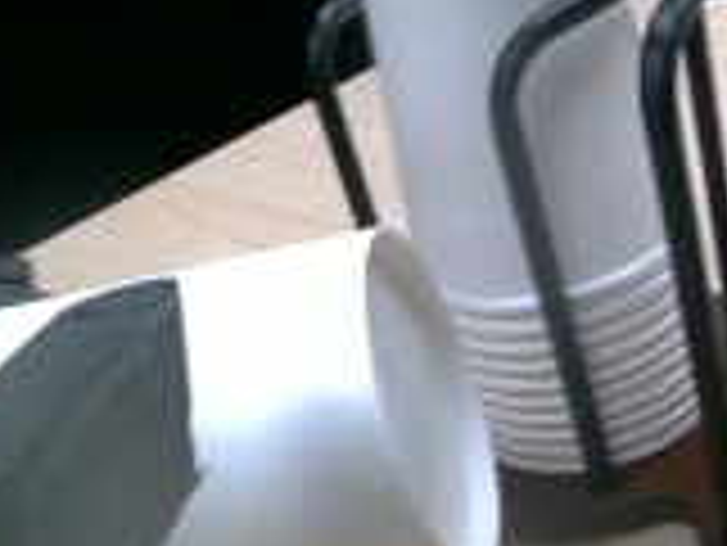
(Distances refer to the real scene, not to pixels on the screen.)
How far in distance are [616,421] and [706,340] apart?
0.055m

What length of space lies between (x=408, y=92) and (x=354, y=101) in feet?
1.308

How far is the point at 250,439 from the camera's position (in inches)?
4.86

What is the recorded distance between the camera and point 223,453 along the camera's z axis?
0.406 ft

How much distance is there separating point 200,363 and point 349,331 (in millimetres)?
19

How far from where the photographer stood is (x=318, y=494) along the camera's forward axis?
124 mm

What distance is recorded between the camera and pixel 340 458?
0.403 feet

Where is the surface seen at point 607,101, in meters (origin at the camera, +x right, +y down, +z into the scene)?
(0.053, -0.037, 0.207)

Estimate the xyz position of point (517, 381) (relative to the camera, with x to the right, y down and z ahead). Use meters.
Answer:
(0.038, 0.026, 0.234)

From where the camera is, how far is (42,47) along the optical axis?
114.5cm

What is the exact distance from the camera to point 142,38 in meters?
1.196

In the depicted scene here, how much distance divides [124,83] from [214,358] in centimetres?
112.6

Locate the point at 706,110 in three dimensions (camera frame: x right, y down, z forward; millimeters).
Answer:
(84, -40, 232)

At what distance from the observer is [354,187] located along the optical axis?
0.254 metres

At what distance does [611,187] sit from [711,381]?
49 mm

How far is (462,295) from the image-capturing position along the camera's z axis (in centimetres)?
23.2

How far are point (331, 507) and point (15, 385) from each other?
0.055 m

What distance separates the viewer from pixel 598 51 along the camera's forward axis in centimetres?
20.4
